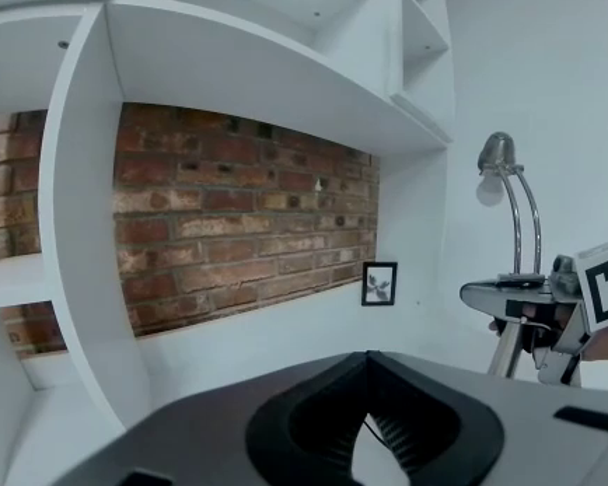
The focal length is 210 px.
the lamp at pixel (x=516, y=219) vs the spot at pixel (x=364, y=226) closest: The lamp at pixel (x=516, y=219).
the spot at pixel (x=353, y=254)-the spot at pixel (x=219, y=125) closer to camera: The spot at pixel (x=219, y=125).
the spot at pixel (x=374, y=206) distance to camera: 76.1 centimeters.
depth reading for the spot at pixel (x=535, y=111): 27.6 centimeters.
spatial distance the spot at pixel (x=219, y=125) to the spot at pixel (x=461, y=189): 61.6 centimeters.
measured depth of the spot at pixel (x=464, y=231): 44.8 centimeters.
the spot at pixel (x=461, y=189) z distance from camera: 44.4 centimeters.
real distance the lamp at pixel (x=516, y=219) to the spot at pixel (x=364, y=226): 58.8 centimeters.
